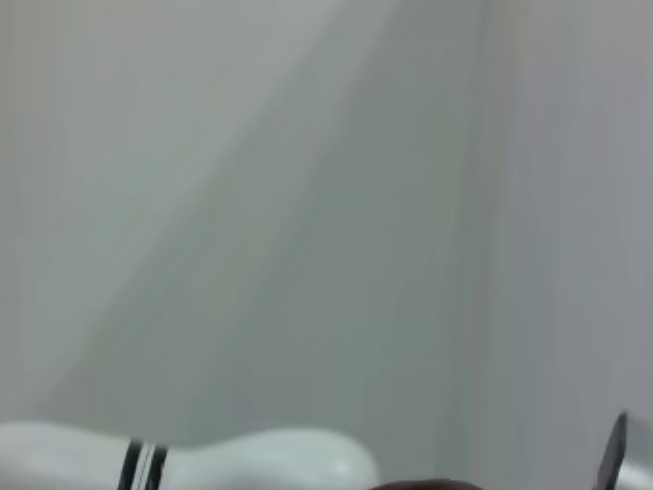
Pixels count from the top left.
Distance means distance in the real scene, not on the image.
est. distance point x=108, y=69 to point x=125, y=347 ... 0.31 meters
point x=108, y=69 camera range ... 1.31 meters
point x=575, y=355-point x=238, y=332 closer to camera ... point x=575, y=355
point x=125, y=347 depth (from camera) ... 1.26 meters
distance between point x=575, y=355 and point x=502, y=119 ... 0.35 meters
